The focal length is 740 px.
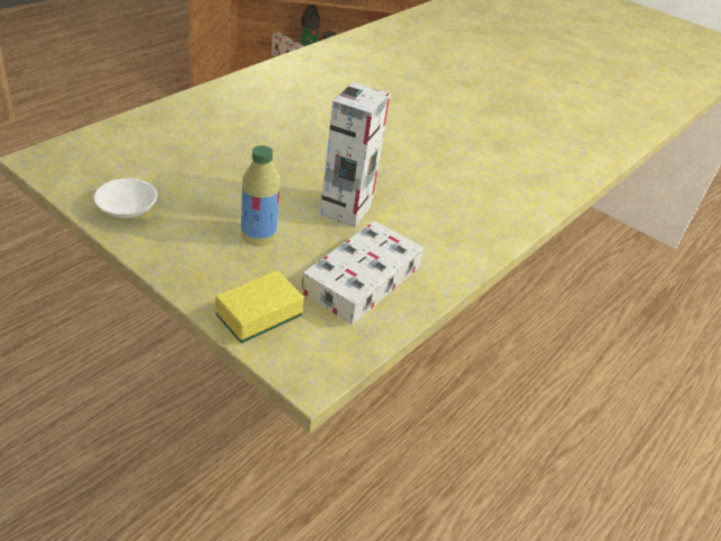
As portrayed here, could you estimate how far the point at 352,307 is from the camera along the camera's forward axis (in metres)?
1.013

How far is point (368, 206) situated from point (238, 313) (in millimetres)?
362

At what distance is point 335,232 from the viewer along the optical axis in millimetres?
1186

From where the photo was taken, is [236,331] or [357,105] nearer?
[236,331]

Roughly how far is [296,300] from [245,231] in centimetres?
18.4

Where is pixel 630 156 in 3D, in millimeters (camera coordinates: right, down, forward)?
(532, -226, 1489)

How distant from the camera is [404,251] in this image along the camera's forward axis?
110.6 centimetres

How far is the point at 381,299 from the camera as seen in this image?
1077mm

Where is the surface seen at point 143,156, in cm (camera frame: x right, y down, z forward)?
(-38.4, -20.3, 128.4)

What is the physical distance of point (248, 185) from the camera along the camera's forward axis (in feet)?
3.508

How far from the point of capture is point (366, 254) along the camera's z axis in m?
1.090

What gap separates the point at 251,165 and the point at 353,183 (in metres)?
0.171

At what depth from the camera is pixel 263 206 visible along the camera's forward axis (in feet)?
3.571

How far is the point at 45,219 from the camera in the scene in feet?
7.047

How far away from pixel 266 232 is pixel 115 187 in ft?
0.894

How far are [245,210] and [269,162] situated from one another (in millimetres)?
87

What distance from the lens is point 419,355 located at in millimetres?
1926

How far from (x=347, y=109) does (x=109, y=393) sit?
99.5cm

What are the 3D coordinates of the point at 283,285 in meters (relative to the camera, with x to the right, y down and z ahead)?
(-0.108, 0.021, 1.021)

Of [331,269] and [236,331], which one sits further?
[331,269]
